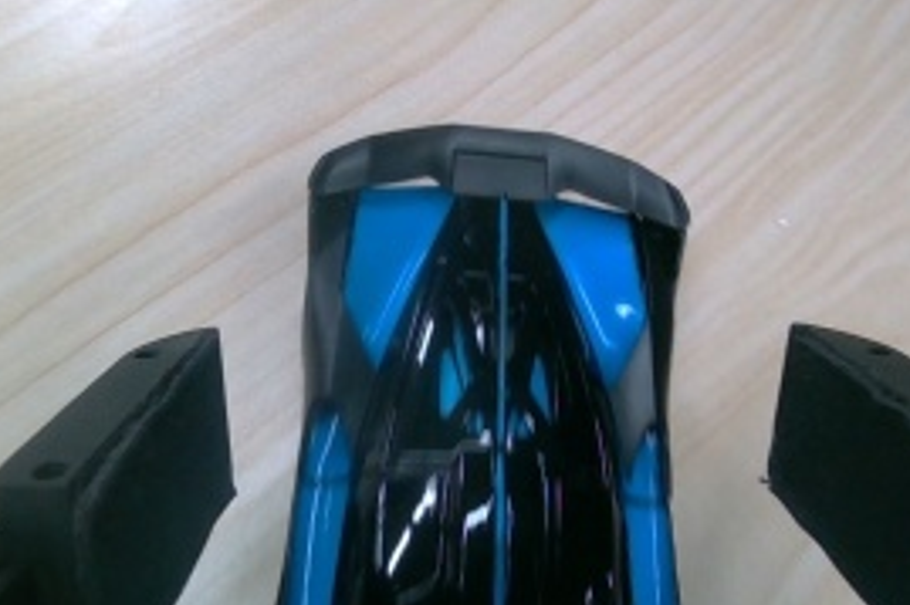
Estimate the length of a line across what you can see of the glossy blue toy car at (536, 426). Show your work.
True size ≈ 6.0 cm
Endpoints: (305, 425), (663, 428)
Apparent size = √((663 - 305)² + (428 - 425)²) = 358 px
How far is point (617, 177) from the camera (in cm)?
13.7
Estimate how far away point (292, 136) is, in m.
0.17
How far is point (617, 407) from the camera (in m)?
0.12
